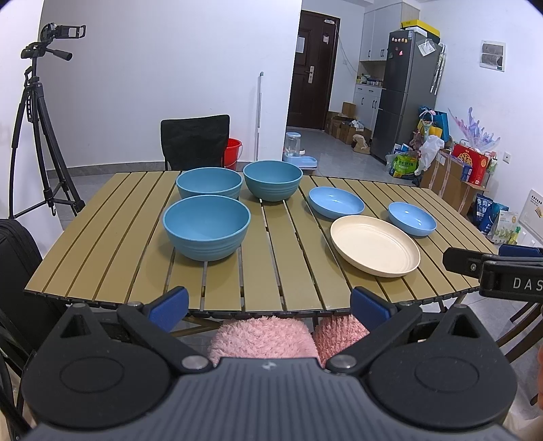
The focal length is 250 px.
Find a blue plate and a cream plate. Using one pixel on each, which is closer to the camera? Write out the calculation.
Blue plate: at (349, 203), depth ~ 61.7 cm
Cream plate: at (368, 242), depth ~ 49.5 cm
Compare the depths: 49.5 < 61.7
Closer: cream plate
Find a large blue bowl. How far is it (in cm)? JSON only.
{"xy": [206, 227], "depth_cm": 46.9}
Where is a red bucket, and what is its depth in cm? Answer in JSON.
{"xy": [234, 147], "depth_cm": 172.4}
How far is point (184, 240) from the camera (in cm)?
35.5
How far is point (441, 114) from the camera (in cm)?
207.1
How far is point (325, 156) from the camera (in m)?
2.772
